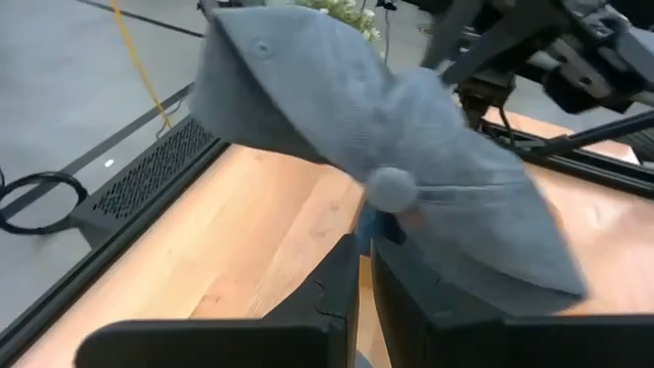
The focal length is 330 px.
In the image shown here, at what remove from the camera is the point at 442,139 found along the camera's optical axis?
0.125 metres

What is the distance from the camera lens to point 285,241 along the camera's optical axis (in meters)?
0.419

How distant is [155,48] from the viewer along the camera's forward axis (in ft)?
8.304

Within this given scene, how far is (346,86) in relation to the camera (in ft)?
0.417

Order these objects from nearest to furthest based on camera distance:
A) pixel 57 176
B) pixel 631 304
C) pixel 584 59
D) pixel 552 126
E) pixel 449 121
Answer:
pixel 449 121 < pixel 584 59 < pixel 631 304 < pixel 552 126 < pixel 57 176

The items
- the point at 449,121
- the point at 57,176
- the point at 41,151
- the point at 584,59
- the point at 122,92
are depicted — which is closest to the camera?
the point at 449,121

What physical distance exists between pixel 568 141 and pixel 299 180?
0.470m

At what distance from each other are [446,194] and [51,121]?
2342 millimetres

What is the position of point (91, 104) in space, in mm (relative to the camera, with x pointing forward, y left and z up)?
(1954, 1423, 495)

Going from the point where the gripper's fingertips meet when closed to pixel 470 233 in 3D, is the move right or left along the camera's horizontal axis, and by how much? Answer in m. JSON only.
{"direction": "right", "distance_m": 0.046}

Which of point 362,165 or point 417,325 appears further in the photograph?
point 362,165

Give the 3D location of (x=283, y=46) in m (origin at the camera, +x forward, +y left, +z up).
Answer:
(0.131, 0.018, 0.056)

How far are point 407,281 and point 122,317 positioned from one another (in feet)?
1.181

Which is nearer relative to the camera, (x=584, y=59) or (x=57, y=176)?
(x=584, y=59)

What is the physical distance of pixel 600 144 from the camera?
25.84 inches

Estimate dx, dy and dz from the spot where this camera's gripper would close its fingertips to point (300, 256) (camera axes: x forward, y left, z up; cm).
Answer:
(29.7, 4.6, -6.5)

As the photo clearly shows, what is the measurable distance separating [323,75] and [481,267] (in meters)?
0.103

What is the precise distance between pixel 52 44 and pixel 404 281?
325.0 centimetres

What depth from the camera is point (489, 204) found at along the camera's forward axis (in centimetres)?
12.6

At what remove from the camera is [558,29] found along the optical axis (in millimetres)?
174

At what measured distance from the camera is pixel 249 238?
41.6cm

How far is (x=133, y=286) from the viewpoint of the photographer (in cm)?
35.3

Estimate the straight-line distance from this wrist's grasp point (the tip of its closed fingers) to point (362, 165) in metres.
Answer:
0.034

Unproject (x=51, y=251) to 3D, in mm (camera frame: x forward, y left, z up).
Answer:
(1254, 1067, -247)

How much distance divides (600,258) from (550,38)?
42.3cm

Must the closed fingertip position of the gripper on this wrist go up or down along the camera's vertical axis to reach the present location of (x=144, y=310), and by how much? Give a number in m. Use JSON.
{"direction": "down", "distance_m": 0.107}

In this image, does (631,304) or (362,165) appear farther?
(631,304)
